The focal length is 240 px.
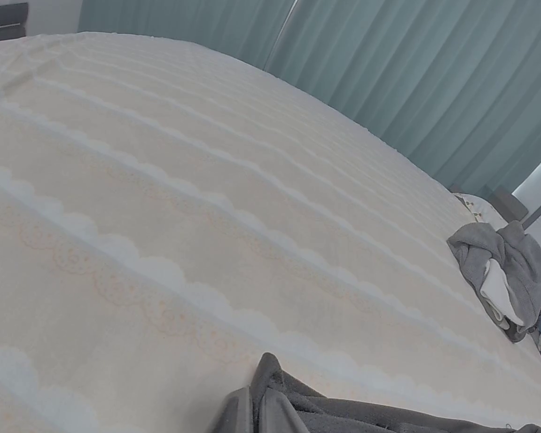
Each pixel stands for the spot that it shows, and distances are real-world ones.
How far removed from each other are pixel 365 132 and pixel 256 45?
858mm

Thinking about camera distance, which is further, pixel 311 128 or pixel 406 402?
pixel 311 128

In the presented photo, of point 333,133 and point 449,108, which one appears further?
point 449,108

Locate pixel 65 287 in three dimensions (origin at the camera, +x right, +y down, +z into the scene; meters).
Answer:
(-0.094, 0.028, 0.086)

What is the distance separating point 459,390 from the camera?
0.14 m

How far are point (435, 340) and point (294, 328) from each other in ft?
0.50

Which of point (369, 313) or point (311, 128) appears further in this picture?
point (311, 128)

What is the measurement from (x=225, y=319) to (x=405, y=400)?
0.13 metres

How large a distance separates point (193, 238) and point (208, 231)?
0.01 metres

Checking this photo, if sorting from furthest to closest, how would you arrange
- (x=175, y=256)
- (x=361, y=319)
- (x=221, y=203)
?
(x=221, y=203) → (x=361, y=319) → (x=175, y=256)

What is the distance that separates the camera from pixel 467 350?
191mm

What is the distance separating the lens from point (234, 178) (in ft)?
0.72

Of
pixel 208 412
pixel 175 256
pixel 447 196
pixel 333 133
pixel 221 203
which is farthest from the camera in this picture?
pixel 447 196

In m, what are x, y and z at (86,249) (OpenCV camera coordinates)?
(-0.095, 0.013, 0.105)

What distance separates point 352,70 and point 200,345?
153.1 cm

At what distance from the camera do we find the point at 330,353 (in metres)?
0.12

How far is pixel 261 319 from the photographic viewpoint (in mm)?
122

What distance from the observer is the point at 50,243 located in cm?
9.8

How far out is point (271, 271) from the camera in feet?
0.50

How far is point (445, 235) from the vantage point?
44.2 centimetres

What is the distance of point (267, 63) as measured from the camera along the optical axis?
4.461ft

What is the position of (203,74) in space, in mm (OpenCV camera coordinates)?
(-144, -327, 519)

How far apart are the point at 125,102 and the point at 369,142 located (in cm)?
74.4
